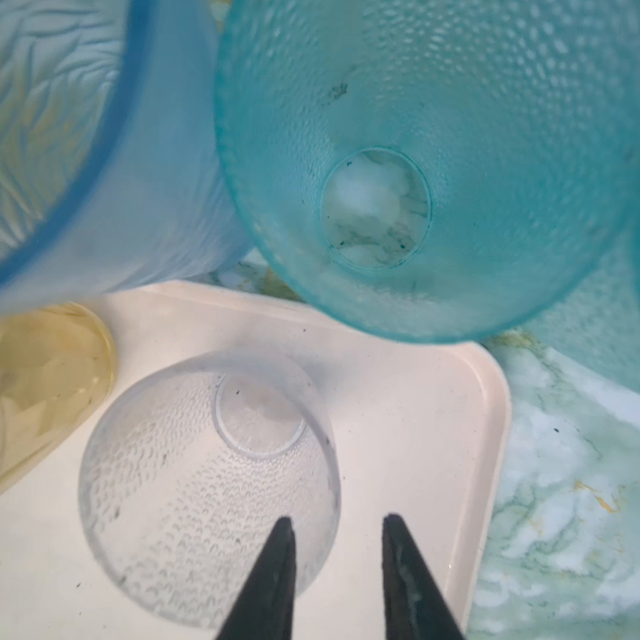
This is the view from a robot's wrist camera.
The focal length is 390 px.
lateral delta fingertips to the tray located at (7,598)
Measured sideways from the fingers, the position of the tray is 16.5 cm to the left.
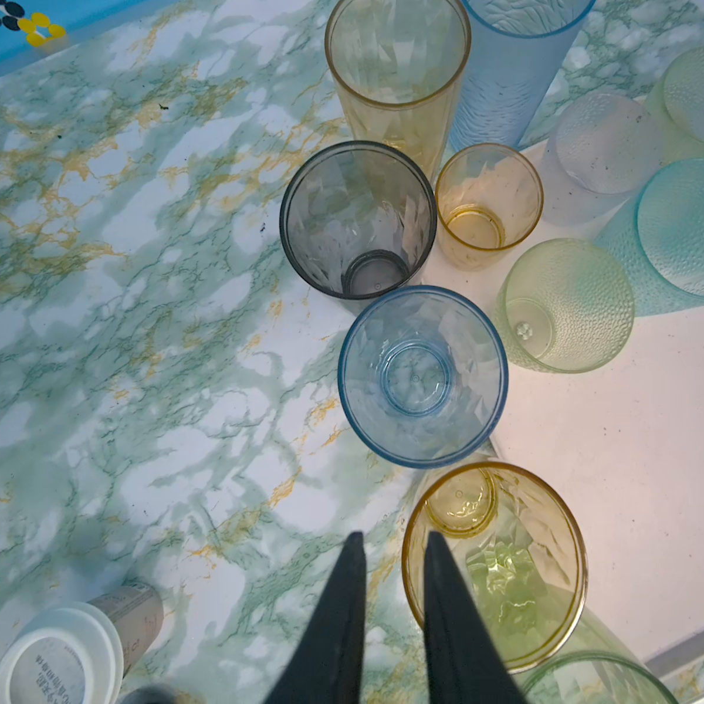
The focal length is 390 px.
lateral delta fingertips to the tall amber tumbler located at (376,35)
Measured sideways from the fingers, the position of the tall amber tumbler located at (376,35) is 0.6 cm to the left.
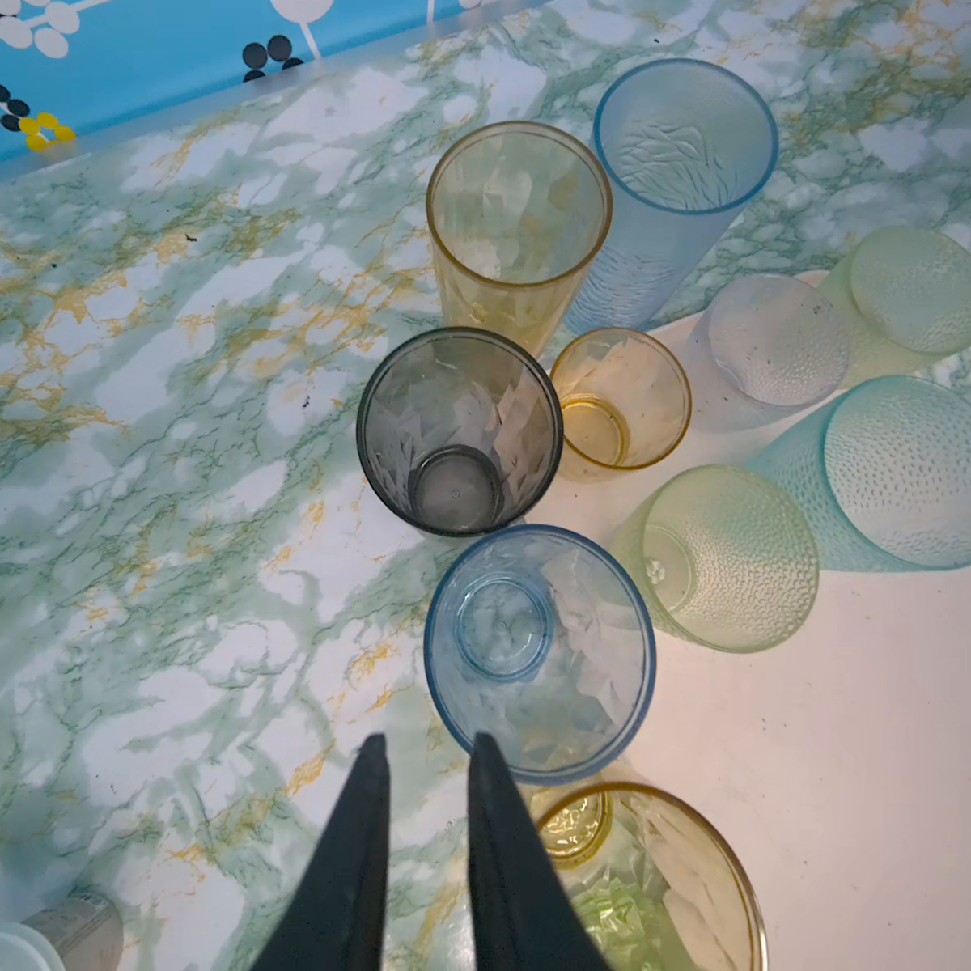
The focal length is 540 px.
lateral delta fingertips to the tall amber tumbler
Measured sideways from the fingers, the position of the tall amber tumbler is 5.0 cm to the right.
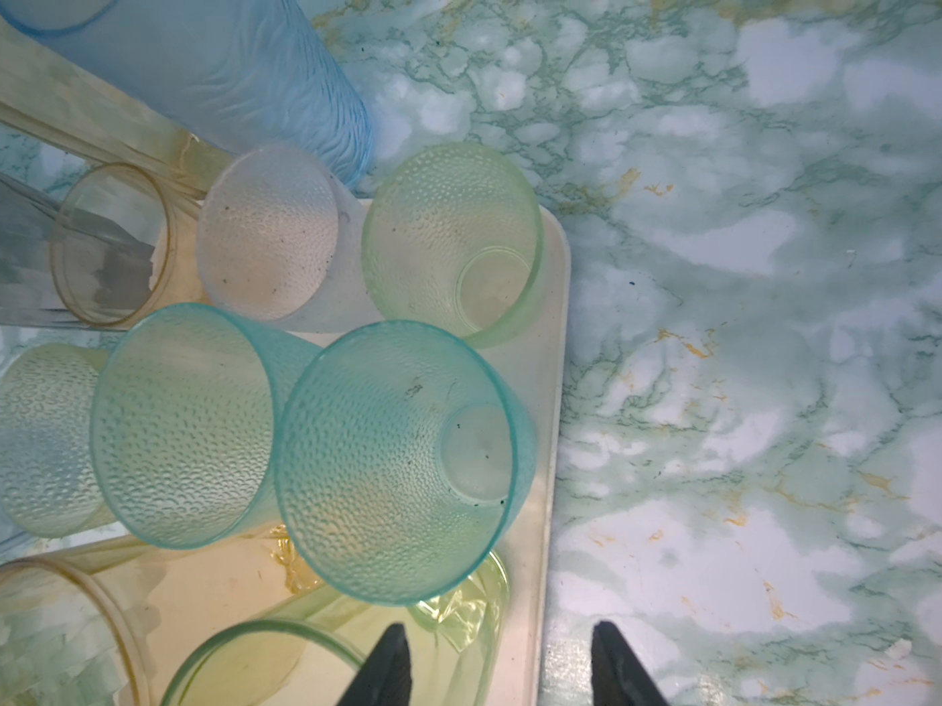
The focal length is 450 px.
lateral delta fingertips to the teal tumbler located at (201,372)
Measured sideways from the fingers, the position of the teal tumbler located at (201,372) is 10.1 cm to the left.
